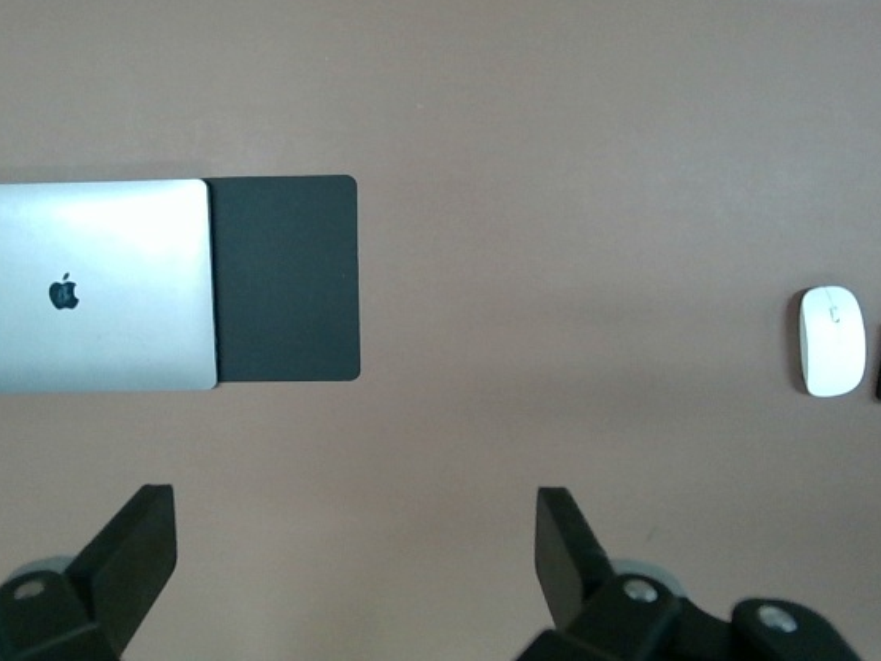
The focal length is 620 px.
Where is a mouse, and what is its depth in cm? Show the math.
Location: (830, 326)
Edges: (828, 286), (837, 395)
Span in pixels = sqrt((837 - 828)**2 + (395 - 286)**2) = 109 px
Physical span ~ 11.1 cm
Depth = focal length * physical span / span in pixels = 620 * 11.1 / 109 = 63.1 cm
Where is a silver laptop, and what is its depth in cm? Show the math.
Location: (56, 286)
Edges: (60, 182), (65, 389)
Span in pixels = sqrt((65 - 60)**2 + (389 - 182)**2) = 207 px
Physical span ~ 20.8 cm
Depth = focal length * physical span / span in pixels = 620 * 20.8 / 207 = 62.3 cm
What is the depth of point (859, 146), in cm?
61.2
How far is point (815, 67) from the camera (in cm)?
60.6
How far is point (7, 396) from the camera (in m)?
0.632
